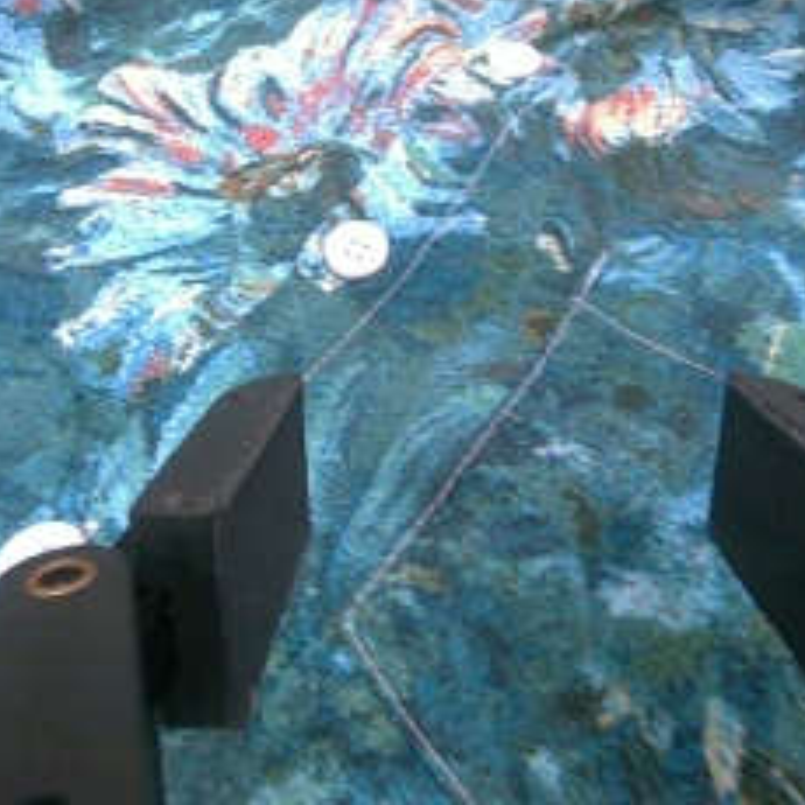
**Question:** On a centred gripper, which side is a bumper pad against the fabric at (43, 159) least needed, left or right?
**Answer:** Right.

**Question:** Suppose a robot must pull the fabric at (43, 159), not push it, so it ends up further off-centre in the image. Which side of the fabric at (43, 159) should the gripper hold, left or right?
**Answer:** Left.

